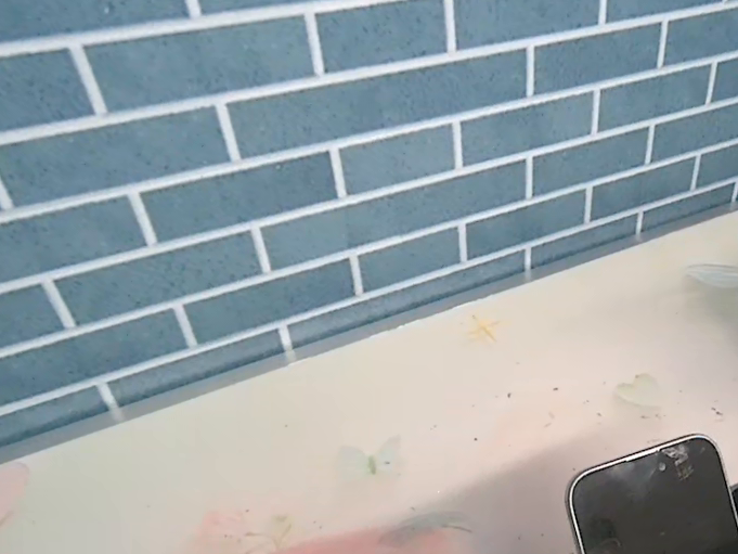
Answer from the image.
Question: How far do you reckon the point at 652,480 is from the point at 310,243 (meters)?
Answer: 0.342 m

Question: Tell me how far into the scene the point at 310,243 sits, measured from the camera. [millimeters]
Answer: 566 mm

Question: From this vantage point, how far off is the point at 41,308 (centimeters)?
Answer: 53.5 cm

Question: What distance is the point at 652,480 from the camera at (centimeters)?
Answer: 27.3 cm

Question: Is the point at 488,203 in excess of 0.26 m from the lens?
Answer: yes

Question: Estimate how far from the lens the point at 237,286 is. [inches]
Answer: 22.3 in

